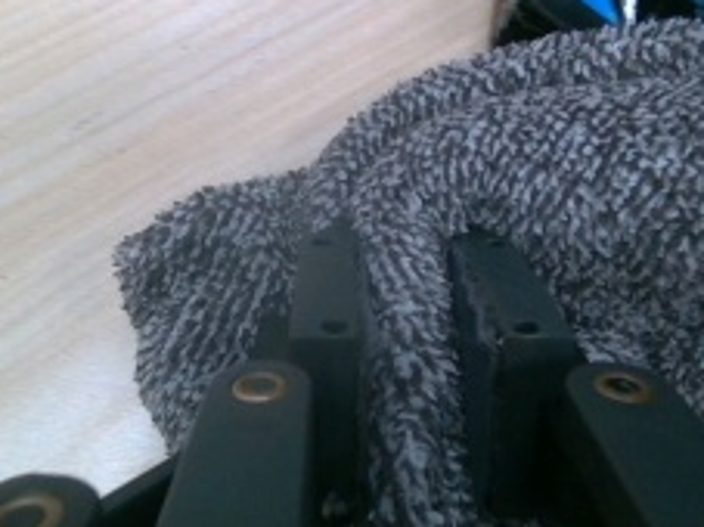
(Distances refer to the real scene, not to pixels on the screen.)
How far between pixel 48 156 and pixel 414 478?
0.11 m

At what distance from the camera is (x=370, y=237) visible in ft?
0.28

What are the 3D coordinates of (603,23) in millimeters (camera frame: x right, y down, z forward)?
(49, -47, 129)

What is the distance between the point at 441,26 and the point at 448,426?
4.42 inches

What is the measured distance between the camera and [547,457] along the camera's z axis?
74 millimetres

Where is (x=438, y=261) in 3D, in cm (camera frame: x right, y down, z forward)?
(1.1, 0.0, 8.3)

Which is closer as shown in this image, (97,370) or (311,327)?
(311,327)

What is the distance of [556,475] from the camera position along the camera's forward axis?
0.237ft

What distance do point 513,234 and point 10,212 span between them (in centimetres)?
10.3

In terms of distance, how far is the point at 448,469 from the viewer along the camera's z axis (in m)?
0.08

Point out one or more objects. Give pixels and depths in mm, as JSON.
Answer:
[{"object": "grey towel", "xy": [671, 206], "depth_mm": 82}]

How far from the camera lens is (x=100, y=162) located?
0.464 ft

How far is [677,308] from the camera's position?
0.280ft

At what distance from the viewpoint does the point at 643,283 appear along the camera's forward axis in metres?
0.09

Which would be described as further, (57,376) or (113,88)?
(113,88)

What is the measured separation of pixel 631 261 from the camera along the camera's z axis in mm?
85

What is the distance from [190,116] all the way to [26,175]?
0.120ft

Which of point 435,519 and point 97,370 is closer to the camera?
point 435,519
